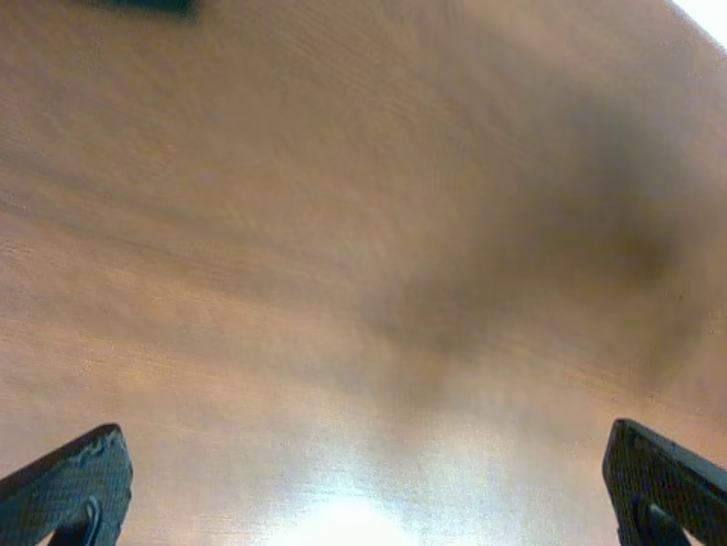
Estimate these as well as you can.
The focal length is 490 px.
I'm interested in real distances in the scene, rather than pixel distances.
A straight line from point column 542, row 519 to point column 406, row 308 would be 26.2 centimetres long.
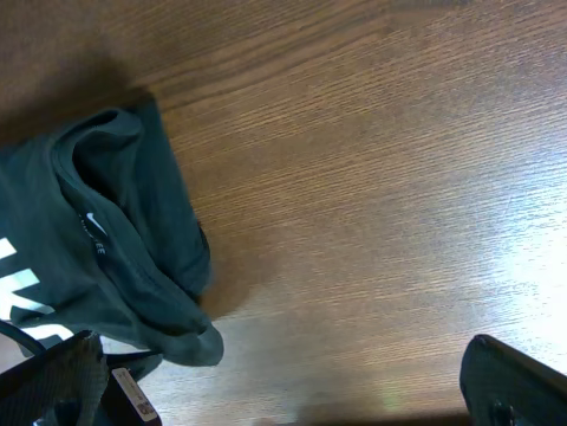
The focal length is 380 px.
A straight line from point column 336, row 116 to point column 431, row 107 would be 6.1 centimetres long.
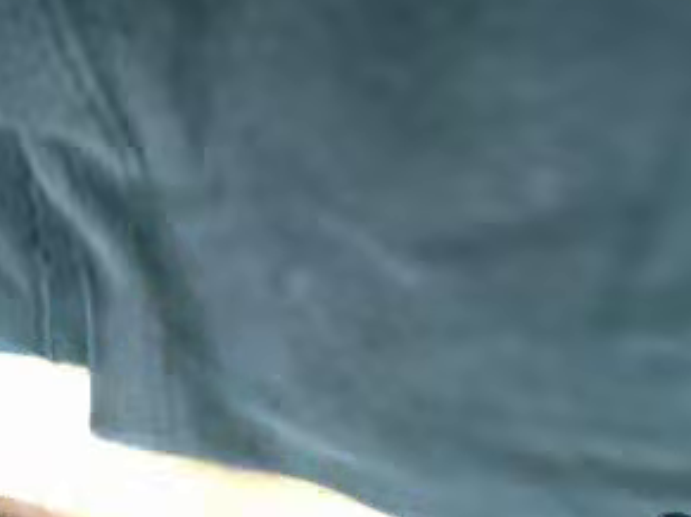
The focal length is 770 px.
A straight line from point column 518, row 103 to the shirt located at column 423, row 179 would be 2.8 centimetres long.
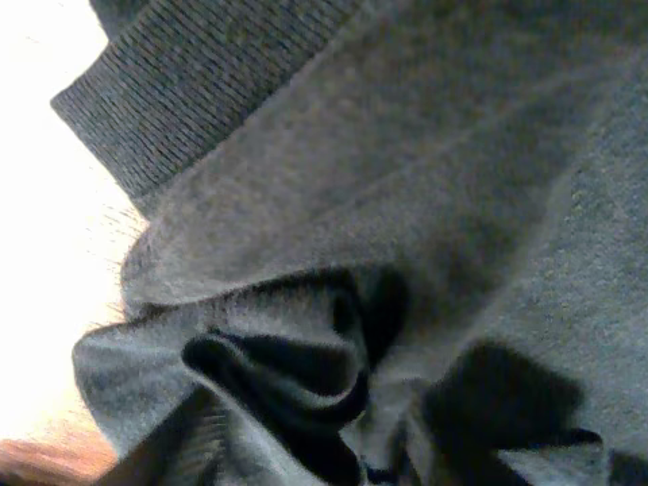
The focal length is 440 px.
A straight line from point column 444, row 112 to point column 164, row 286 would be 7.1 centimetres long.
